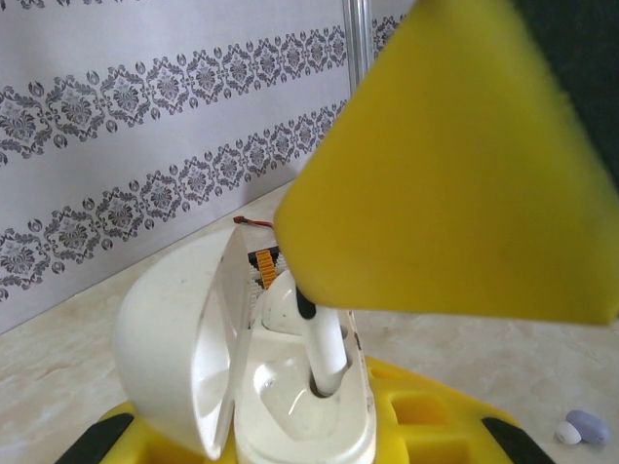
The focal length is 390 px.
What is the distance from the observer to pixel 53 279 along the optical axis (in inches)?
17.34

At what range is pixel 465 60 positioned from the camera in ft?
0.107

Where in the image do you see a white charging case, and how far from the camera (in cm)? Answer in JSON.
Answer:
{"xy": [290, 427], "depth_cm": 5.5}

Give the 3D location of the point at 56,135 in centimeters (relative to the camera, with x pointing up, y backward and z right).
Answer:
(10.7, -41.4, -27.9)

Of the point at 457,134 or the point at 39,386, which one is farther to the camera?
the point at 39,386

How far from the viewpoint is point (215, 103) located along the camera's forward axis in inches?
21.86

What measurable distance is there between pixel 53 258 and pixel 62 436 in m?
0.223

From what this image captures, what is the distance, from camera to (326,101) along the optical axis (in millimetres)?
729

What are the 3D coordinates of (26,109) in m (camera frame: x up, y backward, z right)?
(0.127, -0.390, -0.293)

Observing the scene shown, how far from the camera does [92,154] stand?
44.6 centimetres

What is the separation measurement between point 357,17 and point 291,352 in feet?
2.504

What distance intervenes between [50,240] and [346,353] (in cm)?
47.5

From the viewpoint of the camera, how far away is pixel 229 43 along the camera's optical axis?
21.67 inches

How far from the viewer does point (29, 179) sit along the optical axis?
1.326 feet

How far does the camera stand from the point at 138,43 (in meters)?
0.458

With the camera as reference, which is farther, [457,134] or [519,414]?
[519,414]

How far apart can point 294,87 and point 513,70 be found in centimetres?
67.5

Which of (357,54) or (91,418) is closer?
(91,418)
